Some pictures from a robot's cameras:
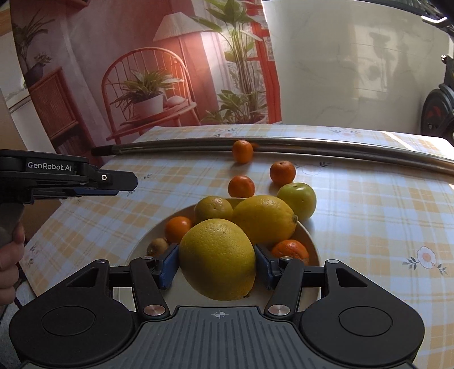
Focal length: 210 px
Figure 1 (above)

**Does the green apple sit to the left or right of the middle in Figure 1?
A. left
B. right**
B. right

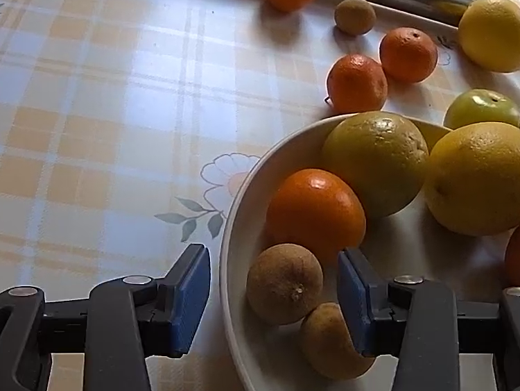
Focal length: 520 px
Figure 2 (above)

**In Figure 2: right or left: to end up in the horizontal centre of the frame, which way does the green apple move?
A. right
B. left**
B. left

